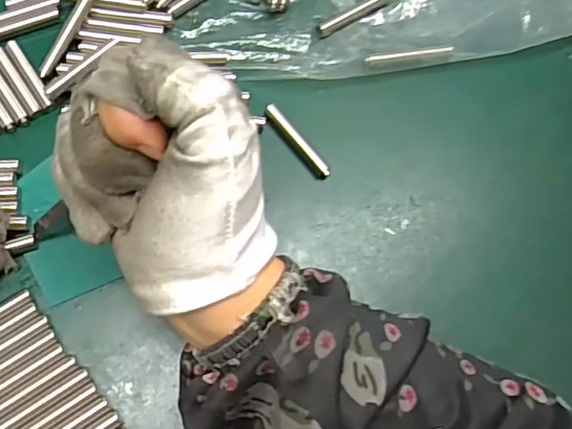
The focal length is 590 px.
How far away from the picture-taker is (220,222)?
0.612 ft

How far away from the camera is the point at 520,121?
1.100 ft

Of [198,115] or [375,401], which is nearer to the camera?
[198,115]

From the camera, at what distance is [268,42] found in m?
0.330

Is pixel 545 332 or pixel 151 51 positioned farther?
pixel 545 332

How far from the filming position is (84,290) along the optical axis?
280 mm

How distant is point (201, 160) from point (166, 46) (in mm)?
38

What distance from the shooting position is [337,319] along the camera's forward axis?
19.6cm

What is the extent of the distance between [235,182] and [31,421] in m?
0.161

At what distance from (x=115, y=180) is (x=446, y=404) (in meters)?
0.138

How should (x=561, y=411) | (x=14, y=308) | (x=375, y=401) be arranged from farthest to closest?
(x=14, y=308)
(x=561, y=411)
(x=375, y=401)

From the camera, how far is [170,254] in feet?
0.636

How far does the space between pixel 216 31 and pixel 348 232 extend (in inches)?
5.33

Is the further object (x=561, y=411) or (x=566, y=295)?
(x=566, y=295)

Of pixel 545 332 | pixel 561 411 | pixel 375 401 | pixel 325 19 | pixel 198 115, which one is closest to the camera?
pixel 198 115

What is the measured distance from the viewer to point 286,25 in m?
0.336

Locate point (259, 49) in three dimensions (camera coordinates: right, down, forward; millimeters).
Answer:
(-15, -92, 327)

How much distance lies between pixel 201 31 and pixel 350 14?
8.4cm

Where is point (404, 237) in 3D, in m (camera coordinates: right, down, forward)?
(0.058, 0.011, 0.308)

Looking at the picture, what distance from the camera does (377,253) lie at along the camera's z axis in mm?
303

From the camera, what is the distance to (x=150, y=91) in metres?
0.176

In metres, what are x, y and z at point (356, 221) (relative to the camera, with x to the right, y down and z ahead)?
(0.035, 0.003, 0.309)

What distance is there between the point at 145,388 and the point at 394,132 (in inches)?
7.18
